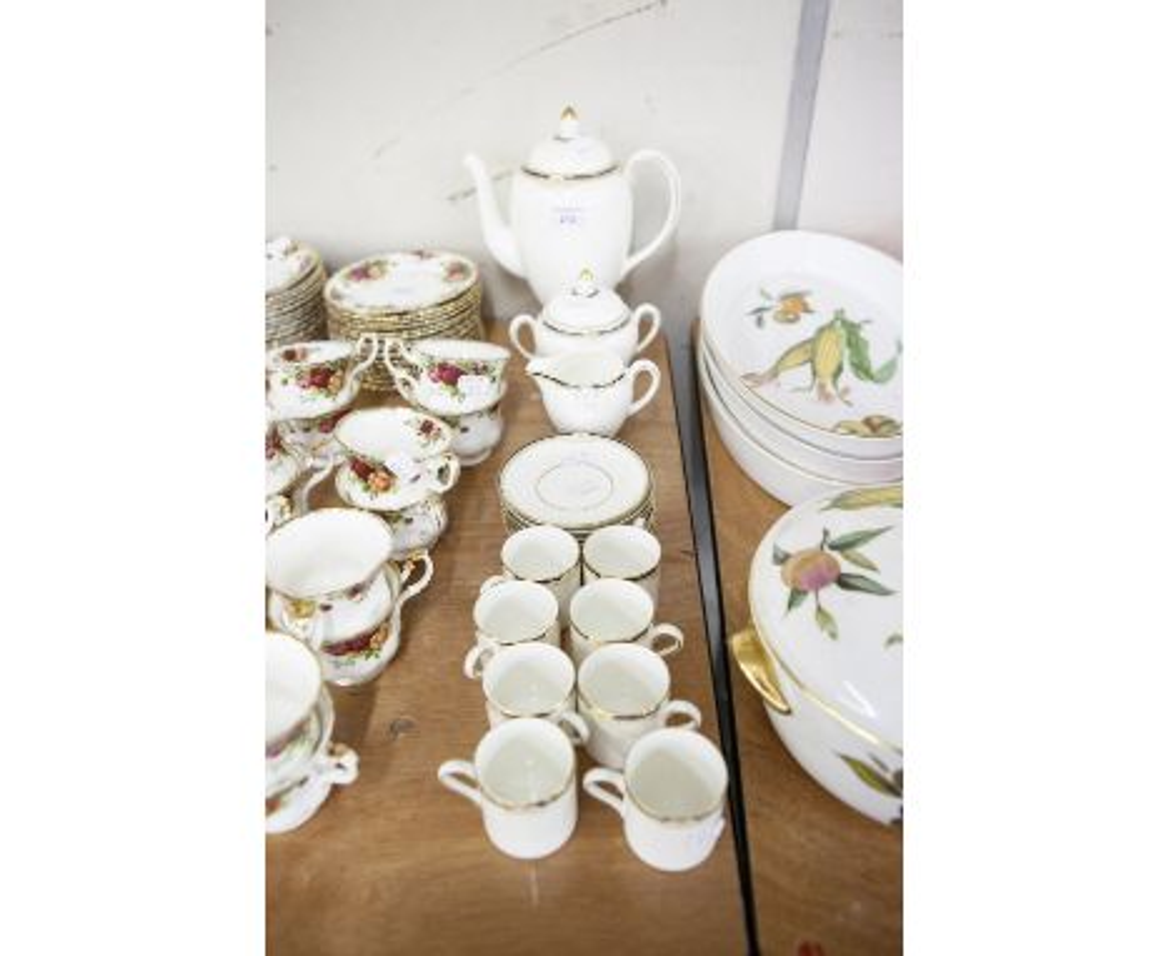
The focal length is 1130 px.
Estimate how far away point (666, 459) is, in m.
0.906
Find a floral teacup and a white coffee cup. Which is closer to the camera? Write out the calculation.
Floral teacup: pixel (326, 569), depth ≈ 75.7 cm
White coffee cup: pixel (521, 787), depth ≈ 65.9 cm
Comparison: 65.9 < 75.7
Closer: white coffee cup
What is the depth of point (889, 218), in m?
1.086
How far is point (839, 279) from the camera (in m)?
1.043
